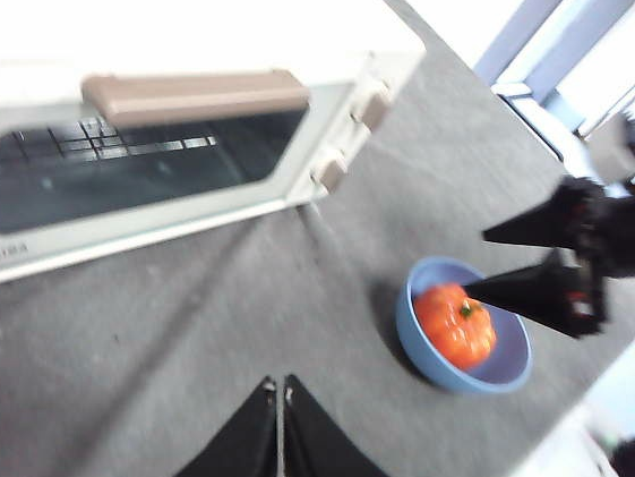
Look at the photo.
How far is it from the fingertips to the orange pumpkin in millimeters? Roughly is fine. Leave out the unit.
369

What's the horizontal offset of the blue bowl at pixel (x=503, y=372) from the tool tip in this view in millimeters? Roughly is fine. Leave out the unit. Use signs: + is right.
205

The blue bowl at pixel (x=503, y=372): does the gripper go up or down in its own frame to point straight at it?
down

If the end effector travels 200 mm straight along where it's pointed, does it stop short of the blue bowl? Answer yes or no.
yes

